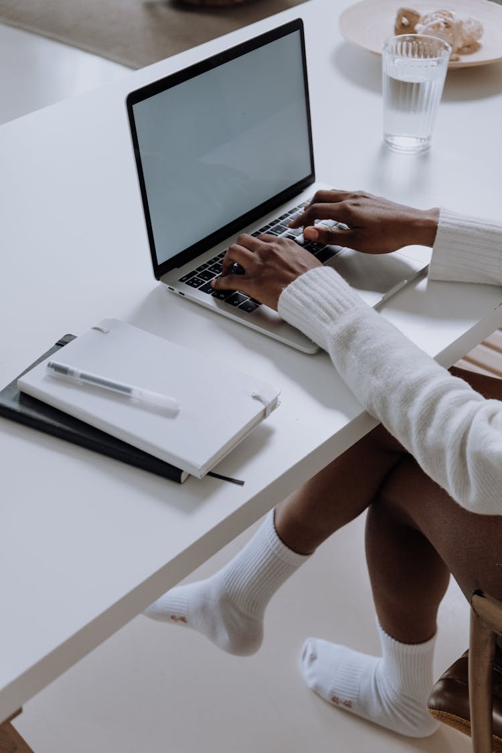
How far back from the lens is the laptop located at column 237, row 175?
About 1.362 m.
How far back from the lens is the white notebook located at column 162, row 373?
About 1.154 m.
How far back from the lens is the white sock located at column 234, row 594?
About 1.522 m.
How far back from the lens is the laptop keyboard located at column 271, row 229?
About 1.374 m.
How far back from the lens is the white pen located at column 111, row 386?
About 1.134 m.
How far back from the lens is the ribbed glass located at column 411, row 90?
About 1.520 m.
